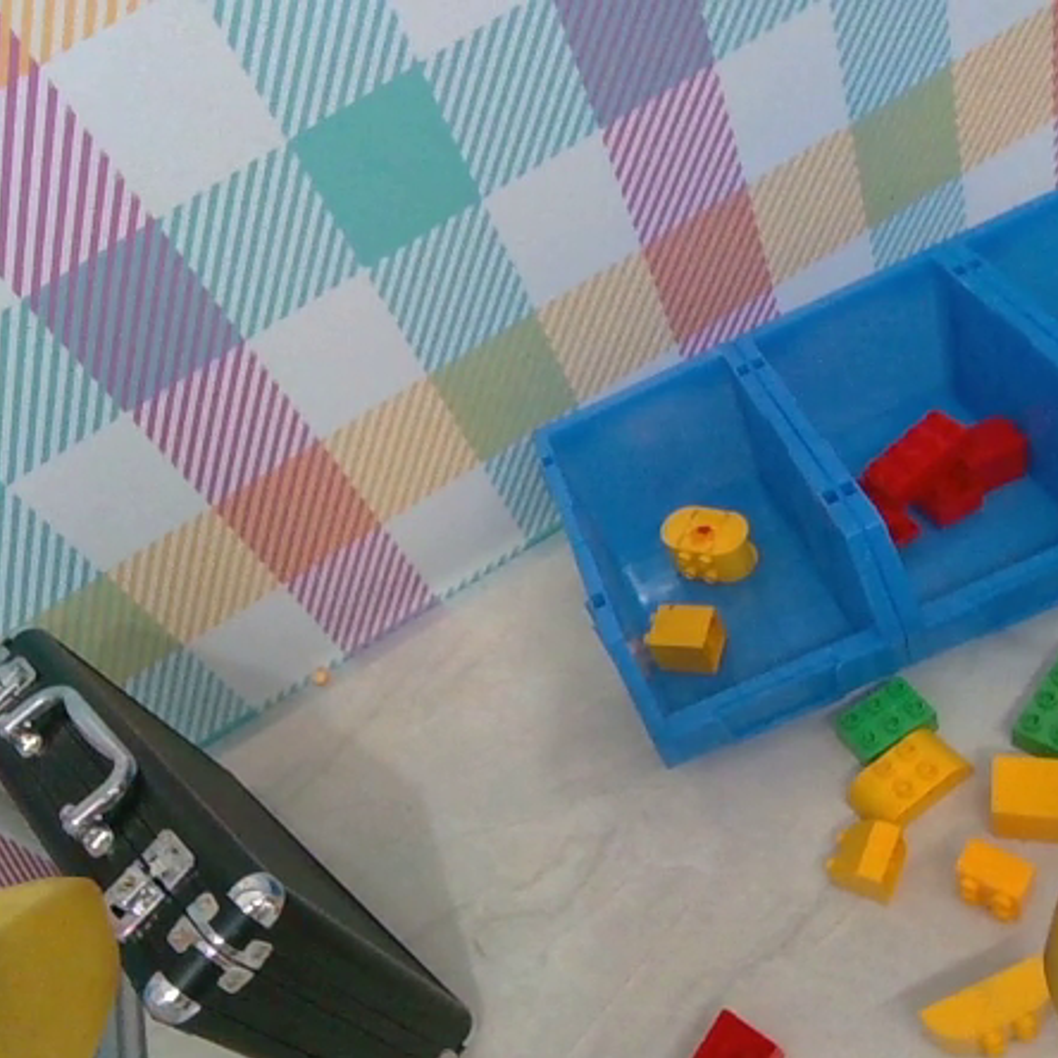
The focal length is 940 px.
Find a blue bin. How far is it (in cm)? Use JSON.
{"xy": [696, 434], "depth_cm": 66.1}
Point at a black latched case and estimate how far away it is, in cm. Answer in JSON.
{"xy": [246, 947], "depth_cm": 36.3}
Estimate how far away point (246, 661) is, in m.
0.733
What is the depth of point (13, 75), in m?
0.464
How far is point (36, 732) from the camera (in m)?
0.467
